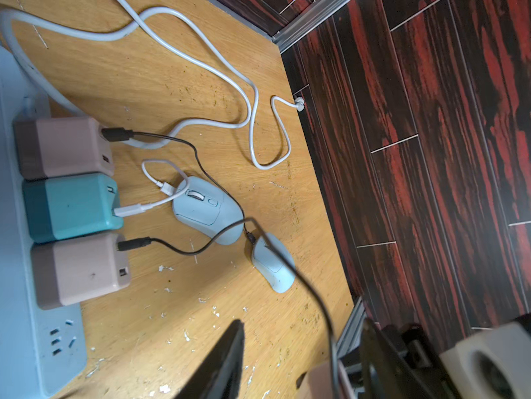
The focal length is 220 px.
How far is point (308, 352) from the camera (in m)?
0.43
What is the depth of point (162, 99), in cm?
29.3
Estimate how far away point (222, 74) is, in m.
0.38
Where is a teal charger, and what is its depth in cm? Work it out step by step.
Location: (71, 207)
Edge pixels: (67, 176), (77, 236)
Size in the image = sqrt((77 - 67)^2 + (236 - 176)^2) = 61 px
Actual size: about 4.1 cm
Distance from the camera = focal length * actual size / size in the image = 220 * 4.1 / 61 = 14.8 cm
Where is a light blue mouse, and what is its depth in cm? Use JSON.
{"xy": [206, 211], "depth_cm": 27.8}
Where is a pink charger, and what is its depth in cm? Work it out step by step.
Location: (81, 269)
Edge pixels: (74, 238), (86, 299)
Size in the image = sqrt((86 - 74)^2 + (299 - 238)^2) = 62 px
Actual size: about 4.0 cm
Distance from the camera = focal length * actual size / size in the image = 220 * 4.0 / 62 = 14.2 cm
